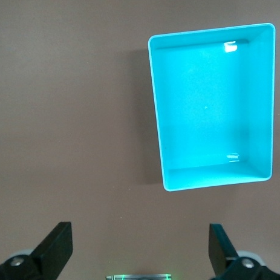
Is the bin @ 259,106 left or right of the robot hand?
right
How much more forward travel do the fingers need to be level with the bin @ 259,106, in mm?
364 mm
